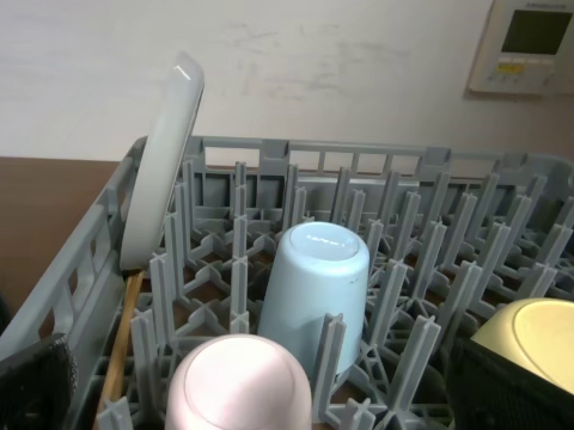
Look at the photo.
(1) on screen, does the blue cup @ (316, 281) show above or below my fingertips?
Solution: Above
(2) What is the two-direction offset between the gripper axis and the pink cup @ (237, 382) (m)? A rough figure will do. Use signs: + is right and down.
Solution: [-0.01, 0.06]
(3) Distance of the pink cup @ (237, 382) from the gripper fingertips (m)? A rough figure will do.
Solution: 0.07
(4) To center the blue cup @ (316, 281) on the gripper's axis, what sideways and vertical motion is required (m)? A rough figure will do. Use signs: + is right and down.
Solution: [0.03, 0.06]
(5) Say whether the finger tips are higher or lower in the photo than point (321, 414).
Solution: Higher
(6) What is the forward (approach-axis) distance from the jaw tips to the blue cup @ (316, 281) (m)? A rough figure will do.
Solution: 0.12
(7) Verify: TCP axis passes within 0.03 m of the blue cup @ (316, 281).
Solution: No
